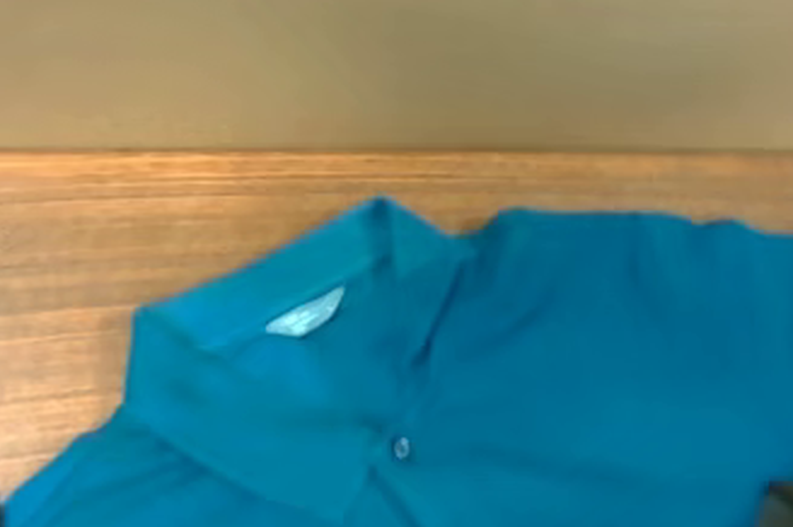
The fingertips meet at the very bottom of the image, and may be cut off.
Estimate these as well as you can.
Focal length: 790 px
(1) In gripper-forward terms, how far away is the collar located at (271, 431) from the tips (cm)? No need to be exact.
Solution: 24 centimetres
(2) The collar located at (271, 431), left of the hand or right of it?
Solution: Left
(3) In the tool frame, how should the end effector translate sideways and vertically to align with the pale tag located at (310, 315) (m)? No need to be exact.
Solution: Left: 0.04 metres, then down: 0.15 metres
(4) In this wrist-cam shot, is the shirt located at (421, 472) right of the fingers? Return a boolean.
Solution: True
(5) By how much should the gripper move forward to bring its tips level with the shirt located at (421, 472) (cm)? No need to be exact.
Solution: 23 centimetres
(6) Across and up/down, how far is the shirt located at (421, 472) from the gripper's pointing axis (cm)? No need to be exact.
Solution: Right: 2 centimetres, then down: 21 centimetres
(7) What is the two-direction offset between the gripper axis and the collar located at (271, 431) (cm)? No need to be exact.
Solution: Left: 5 centimetres, then down: 18 centimetres
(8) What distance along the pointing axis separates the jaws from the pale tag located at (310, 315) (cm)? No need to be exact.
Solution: 29 centimetres
